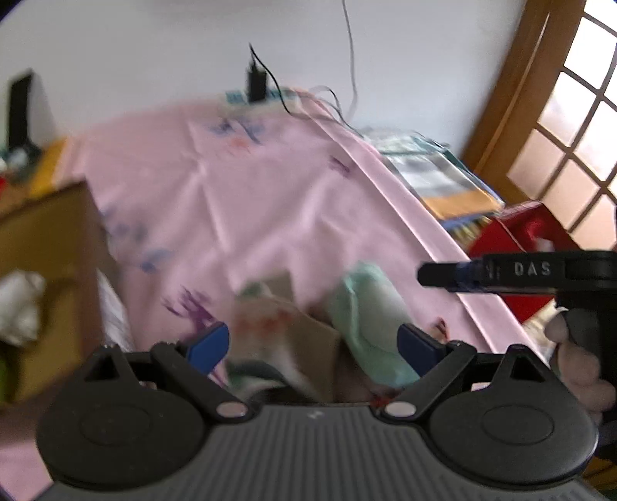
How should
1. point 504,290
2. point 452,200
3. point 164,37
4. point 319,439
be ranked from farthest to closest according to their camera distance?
point 452,200 > point 164,37 > point 504,290 > point 319,439

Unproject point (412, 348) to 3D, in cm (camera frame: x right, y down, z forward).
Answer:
(4.1, 4.0, 11.5)

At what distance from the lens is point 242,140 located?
1.522ft

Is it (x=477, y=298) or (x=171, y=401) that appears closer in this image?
(x=171, y=401)

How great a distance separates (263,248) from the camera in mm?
322

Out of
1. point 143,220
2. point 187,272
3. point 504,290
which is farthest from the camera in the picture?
point 143,220

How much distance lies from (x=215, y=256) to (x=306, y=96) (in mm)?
482

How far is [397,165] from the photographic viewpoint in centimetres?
66.7

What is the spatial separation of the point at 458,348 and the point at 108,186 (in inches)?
18.76

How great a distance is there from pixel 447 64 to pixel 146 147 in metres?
0.966

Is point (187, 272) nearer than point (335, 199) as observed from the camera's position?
Yes

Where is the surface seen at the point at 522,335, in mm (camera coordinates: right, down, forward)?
(271, 105, 298)

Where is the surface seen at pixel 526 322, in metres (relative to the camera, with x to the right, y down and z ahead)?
(0.408, 0.131, 0.439)

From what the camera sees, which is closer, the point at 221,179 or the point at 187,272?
the point at 187,272

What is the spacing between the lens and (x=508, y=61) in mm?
841

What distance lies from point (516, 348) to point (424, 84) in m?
1.006

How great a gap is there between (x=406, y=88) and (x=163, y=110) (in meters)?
0.732

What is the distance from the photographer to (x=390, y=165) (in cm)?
65.2

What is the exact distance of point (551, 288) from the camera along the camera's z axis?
0.106 metres

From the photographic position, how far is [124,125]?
1.513 feet

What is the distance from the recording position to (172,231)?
1.038 feet

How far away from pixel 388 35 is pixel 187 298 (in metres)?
0.811

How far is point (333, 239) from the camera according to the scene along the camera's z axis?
0.349 meters
